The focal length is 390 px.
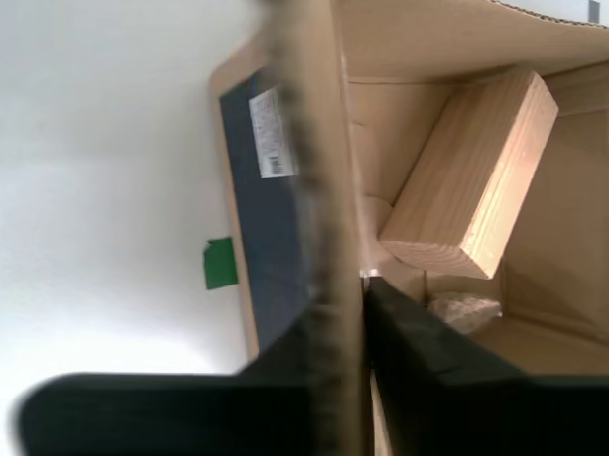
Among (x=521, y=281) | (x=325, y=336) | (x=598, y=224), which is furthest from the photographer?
(x=521, y=281)

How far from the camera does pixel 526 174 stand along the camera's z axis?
8.53 inches

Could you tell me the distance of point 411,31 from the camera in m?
0.151

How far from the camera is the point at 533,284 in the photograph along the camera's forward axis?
301 millimetres

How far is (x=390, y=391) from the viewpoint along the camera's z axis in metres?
0.081

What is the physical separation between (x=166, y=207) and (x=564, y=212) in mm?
267

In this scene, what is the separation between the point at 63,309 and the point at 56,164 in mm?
61

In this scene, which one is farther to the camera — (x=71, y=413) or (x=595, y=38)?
(x=595, y=38)

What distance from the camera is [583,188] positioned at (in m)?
0.259

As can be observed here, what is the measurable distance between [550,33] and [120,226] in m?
0.212

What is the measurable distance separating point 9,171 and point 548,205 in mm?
322

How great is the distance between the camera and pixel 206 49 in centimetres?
18.9

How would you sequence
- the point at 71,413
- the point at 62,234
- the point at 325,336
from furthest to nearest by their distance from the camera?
the point at 62,234 → the point at 325,336 → the point at 71,413

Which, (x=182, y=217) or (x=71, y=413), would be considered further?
(x=182, y=217)

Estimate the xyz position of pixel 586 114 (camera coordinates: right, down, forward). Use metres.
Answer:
(0.186, -0.075, 0.248)

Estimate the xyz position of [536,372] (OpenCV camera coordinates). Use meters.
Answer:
(0.149, 0.093, 0.242)

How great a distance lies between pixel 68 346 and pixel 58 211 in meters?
0.058

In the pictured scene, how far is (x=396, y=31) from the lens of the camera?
14.9 centimetres

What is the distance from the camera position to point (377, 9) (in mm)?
126

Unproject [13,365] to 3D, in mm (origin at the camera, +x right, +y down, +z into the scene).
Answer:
(-118, 55, 159)

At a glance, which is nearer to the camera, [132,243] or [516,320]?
[132,243]

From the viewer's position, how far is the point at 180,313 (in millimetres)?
191

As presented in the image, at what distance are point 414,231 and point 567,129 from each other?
14.5 cm
